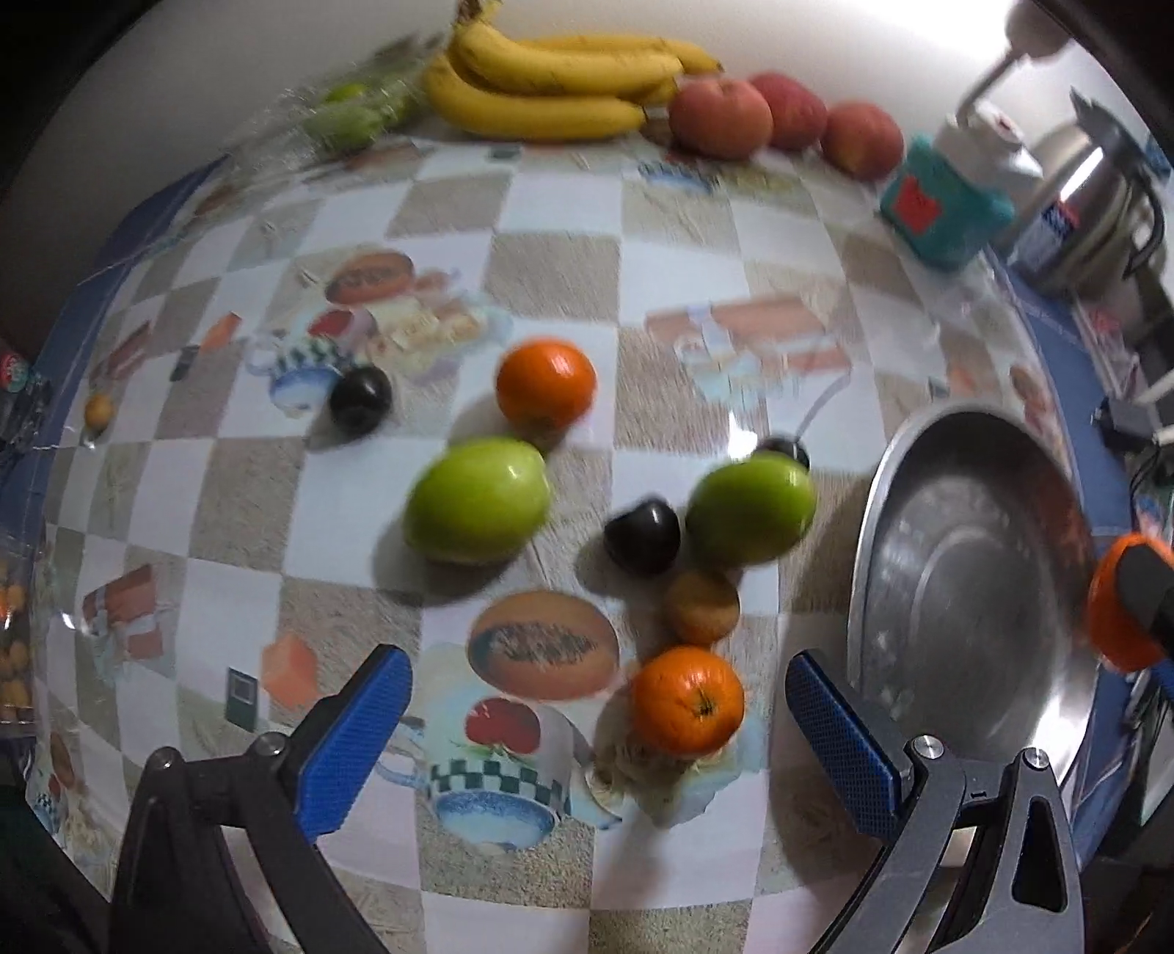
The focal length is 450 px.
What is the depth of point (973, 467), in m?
0.179
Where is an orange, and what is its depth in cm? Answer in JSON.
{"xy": [544, 379], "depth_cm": 14.5}
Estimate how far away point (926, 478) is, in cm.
17.6
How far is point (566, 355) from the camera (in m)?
0.148
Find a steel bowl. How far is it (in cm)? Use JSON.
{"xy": [972, 574], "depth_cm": 17.0}
